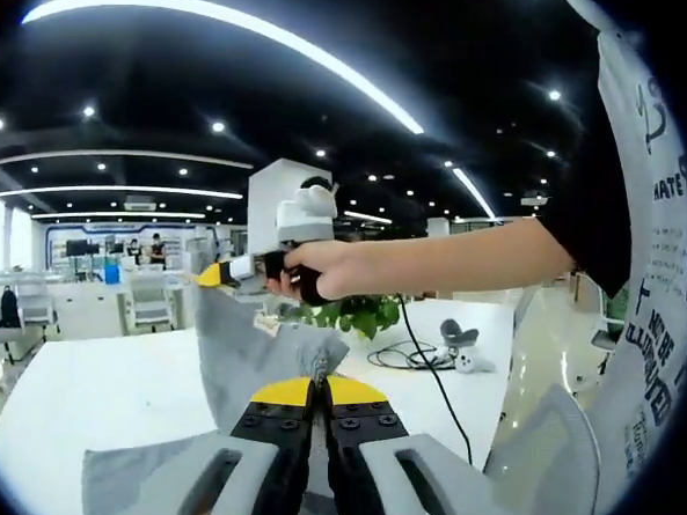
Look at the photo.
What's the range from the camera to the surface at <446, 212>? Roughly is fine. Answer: 218 inches.
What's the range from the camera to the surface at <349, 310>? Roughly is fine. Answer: 33 inches.
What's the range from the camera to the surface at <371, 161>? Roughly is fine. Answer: 162 inches.
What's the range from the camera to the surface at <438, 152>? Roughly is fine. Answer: 146 inches.
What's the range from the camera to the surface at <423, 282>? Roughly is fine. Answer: 9 inches.
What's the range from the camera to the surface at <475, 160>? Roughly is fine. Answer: 150 inches.
